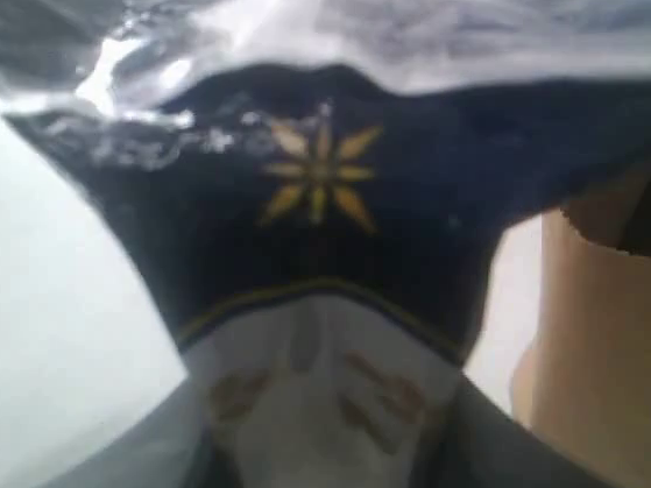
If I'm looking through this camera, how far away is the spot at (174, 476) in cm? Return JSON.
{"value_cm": 6.7}
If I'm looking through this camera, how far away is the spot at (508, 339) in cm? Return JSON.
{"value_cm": 41.4}
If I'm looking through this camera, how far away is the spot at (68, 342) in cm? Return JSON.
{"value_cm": 45.0}
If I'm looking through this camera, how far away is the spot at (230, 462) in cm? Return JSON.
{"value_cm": 7.1}
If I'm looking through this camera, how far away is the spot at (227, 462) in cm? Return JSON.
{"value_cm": 7.1}
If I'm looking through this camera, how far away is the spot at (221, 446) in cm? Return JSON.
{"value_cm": 7.4}
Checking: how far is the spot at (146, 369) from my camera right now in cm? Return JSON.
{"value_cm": 43.2}
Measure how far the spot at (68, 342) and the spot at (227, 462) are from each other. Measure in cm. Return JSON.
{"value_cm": 42.5}
